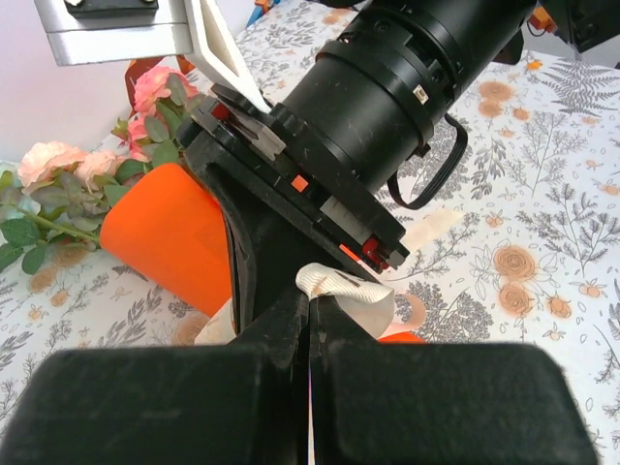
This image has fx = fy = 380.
[request] Distance from camera: which is greater, the paper at (165, 237) or point (86, 184)?
[reply] point (86, 184)
[request] Estimate depth: the ribbon at (341, 286).
[reply] 12.2 centimetres
[request] Give an estimate of the distance between the ribbon at (341, 286) and point (385, 65).
[reply] 8.2 centimetres
